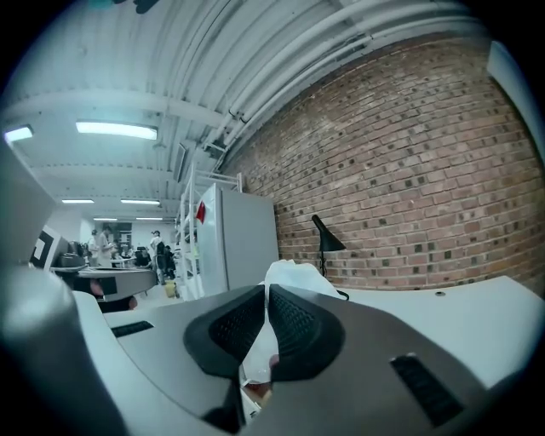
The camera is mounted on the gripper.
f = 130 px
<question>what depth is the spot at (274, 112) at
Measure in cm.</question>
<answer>Around 123.3 centimeters</answer>
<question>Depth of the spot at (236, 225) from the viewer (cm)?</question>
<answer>Around 85.0 centimeters</answer>
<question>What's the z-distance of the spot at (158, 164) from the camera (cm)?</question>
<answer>Around 202.2 centimeters</answer>
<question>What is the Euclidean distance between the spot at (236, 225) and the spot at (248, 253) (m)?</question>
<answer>Around 0.213 meters</answer>
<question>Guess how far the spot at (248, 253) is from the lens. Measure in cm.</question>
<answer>Around 87.3 centimeters</answer>
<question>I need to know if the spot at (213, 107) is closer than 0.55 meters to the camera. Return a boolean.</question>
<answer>False</answer>
